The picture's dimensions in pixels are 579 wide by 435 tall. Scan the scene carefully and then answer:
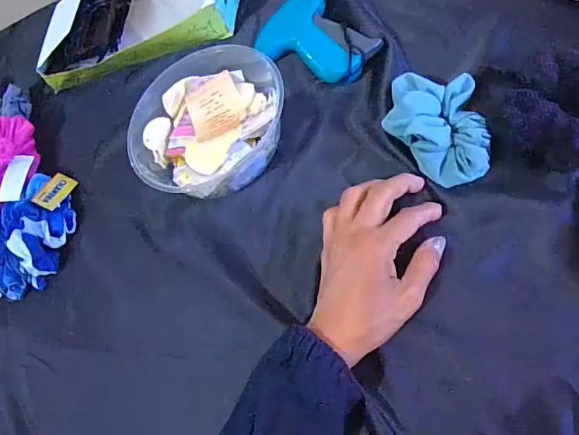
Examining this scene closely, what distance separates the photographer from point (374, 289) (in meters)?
0.332

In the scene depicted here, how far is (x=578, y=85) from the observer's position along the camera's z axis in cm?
35.5

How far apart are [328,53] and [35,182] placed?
341 millimetres

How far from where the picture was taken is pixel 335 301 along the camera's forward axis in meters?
0.343

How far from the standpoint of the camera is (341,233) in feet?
1.182

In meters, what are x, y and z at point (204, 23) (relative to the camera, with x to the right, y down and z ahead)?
(-0.104, -0.207, 0.482)

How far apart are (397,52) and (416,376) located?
1.011 feet

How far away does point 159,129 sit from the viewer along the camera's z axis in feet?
1.484

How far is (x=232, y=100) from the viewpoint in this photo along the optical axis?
0.445 meters

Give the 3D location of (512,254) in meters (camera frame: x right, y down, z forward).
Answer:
(0.181, 0.028, 0.361)

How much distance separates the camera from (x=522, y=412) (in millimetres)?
315

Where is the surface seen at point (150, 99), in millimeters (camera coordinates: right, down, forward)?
(-136, -113, 433)

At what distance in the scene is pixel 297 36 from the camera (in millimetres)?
464

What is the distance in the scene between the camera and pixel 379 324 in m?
0.329
